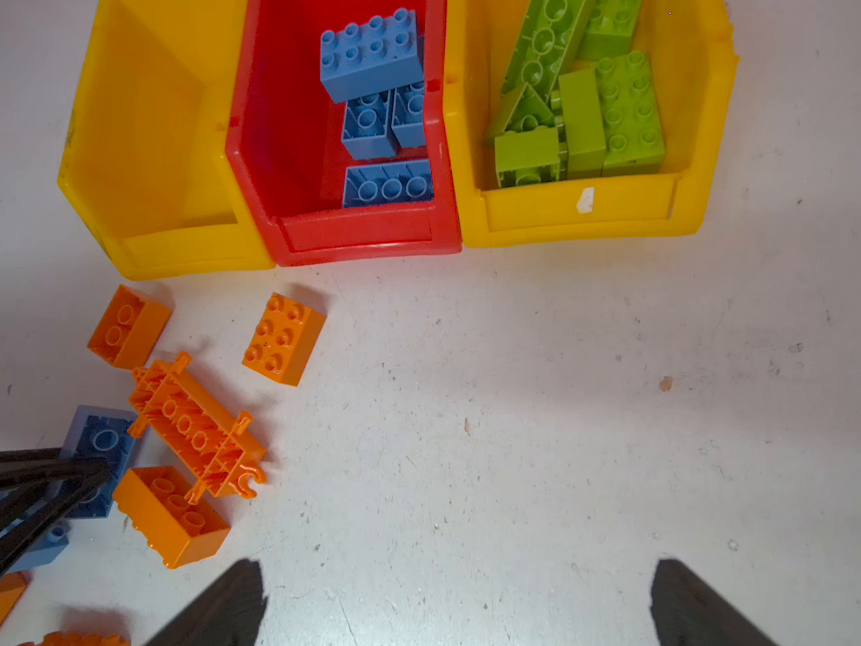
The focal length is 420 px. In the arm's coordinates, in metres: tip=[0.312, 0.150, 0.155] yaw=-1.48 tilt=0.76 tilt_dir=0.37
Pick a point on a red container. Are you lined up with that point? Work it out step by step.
Red container: at (290, 159)
Going straight down, the gripper lands at: (513, 511)
Error right in the picture ≈ -0.126 m
Error up in the picture ≈ 0.196 m
Picture right, in the arm's axes = (cos(yaw), sin(yaw)) = (cos(-1.48), sin(-1.48)) = (0.091, -0.996)
Picture up, in the arm's axes = (-sin(yaw), cos(yaw)) = (0.996, 0.091)
Move = error right · picture right + error up · picture up = -0.126 · (0.091, -0.996) + 0.196 · (0.996, 0.091) = (0.184, 0.143) m
Goal = tip + move = (0.312, 0.150) + (0.184, 0.143) = (0.496, 0.293) m
Distance to move = √(0.184² + 0.143²) = 0.233 m
Lined up (within 0.02 m)? 0.233 ≥ 0.02, so no
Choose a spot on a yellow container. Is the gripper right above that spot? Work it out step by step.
Yellow container: at (685, 31)
Going straight down, the gripper lands at: (513, 511)
Error right in the picture ≈ 0.094 m
Error up in the picture ≈ 0.202 m
Picture right, in the arm's axes = (cos(yaw), sin(yaw)) = (cos(-1.48), sin(-1.48)) = (0.091, -0.996)
Picture up, in the arm's axes = (-sin(yaw), cos(yaw)) = (0.996, 0.091)
Move = error right · picture right + error up · picture up = 0.094 · (0.091, -0.996) + 0.202 · (0.996, 0.091) = (0.210, -0.075) m
Goal = tip + move = (0.312, 0.150) + (0.210, -0.075) = (0.522, 0.075) m
Distance to move = √(0.210² + (-0.075)²) = 0.223 m
Lined up (within 0.02 m)? 0.223 ≥ 0.02, so no
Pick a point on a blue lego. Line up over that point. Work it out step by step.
Blue lego: at (369, 55)
Going straight down, the gripper lands at: (513, 511)
Error right in the picture ≈ -0.071 m
Error up in the picture ≈ 0.248 m
Picture right, in the arm's axes = (cos(yaw), sin(yaw)) = (cos(-1.48), sin(-1.48)) = (0.091, -0.996)
Picture up, in the arm's axes = (-sin(yaw), cos(yaw)) = (0.996, 0.091)
Move = error right · picture right + error up · picture up = -0.071 · (0.091, -0.996) + 0.248 · (0.996, 0.091) = (0.241, 0.093) m
Goal = tip + move = (0.312, 0.150) + (0.241, 0.093) = (0.553, 0.243) m
Distance to move = √(0.241² + 0.093²) = 0.258 m
Lined up before moving (within 0.02 m)? 0.258 ≥ 0.02, so no
